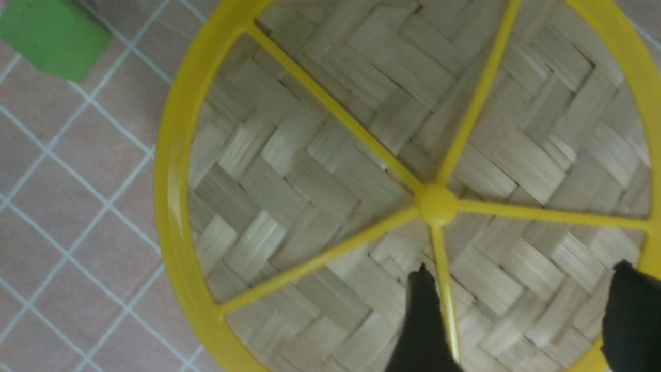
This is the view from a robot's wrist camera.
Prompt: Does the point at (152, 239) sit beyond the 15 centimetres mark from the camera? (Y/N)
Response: Y.

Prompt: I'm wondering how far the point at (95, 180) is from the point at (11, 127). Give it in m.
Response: About 0.065 metres.

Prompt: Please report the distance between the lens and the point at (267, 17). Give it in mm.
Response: About 242 millimetres.

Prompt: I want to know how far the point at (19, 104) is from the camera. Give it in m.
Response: About 0.298 metres.

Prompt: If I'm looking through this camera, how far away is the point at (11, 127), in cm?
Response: About 29.8 centimetres.

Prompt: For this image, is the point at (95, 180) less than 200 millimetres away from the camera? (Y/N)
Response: N.

